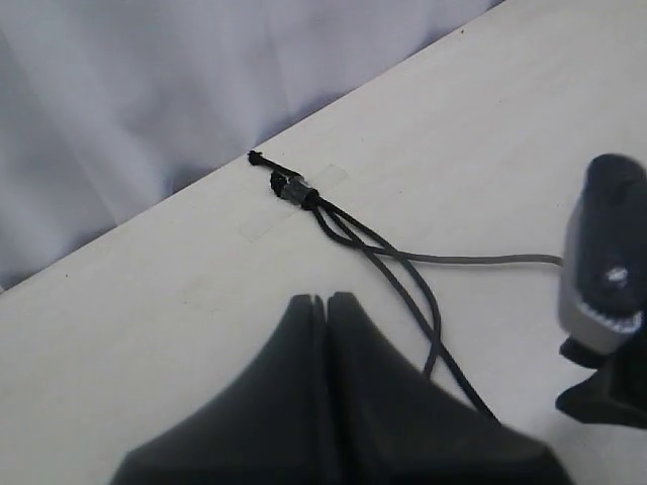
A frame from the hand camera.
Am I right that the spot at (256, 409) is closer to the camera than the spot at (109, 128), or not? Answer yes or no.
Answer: Yes
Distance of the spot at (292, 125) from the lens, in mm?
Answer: Approx. 681 mm
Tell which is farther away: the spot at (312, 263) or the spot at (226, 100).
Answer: The spot at (226, 100)
